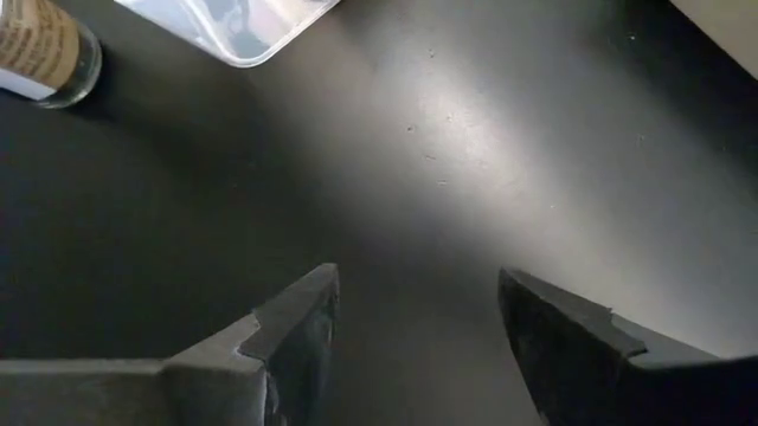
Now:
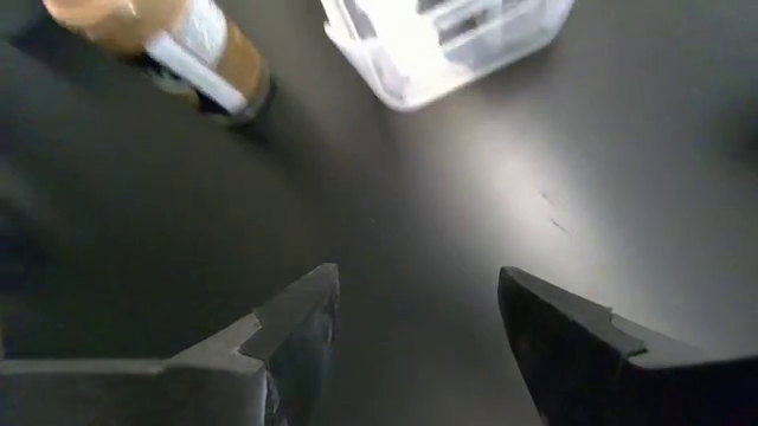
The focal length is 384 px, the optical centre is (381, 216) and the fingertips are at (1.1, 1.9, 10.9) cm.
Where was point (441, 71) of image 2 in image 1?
[288, 1]
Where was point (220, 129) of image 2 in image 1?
[52, 113]
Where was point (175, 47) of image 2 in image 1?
out of view
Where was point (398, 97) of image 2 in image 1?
[243, 47]
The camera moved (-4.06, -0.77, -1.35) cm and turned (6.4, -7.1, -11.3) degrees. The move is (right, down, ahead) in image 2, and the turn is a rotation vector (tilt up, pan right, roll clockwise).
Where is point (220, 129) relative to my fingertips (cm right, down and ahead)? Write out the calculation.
Match in image 1: (52, 113)
Lens distortion: small
Without the rotation = (52, 113) rotated by (-6.4, 7.1, 11.3) degrees = (153, 114)
Disparity in x = 153 - 220 = -67 px
Pixels from centre = 153 - 381 = -228 px
Depth = (focal length · move right - pixels from centre · move ahead) / disparity = (384 · (-4.06) - (-228) · (-1.35)) / (-67) = (-1559.04 - 307.8) / (-67) = -1866.84 / (-67) = 27.9 cm
Right of the camera = (x - centre x) · depth / focal length = (220 - 381) · 27.9 / 384 = -11.7 cm
Down from the camera = (y - centre y) · depth / focal length = (129 - 216) · 27.9 / 384 = -6.3 cm
Offset = (right, down, depth) - fingertips = (-11.7, -6.3, 27.9) - (1.1, 1.9, 10.9) = (-12.8, -8.2, 17.0) cm
Is that point where the fingertips would close? no
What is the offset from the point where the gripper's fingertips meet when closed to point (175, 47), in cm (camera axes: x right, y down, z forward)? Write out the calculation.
Match in image 1: out of view, so can't triangulate
Depth ≈ 19.8 cm
Right of the camera = (x - centre x) · depth / focal length = (175 - 381) · 19.8 / 384 = -10.6 cm
Down from the camera = (y - centre y) · depth / focal length = (47 - 216) · 19.8 / 384 = -8.7 cm
Offset = (right, down, depth) - fingertips = (-10.6, -8.7, 19.8) - (1.1, 1.9, 10.9) = (-11.7, -10.6, 8.9) cm
Is that point where the fingertips would close? no
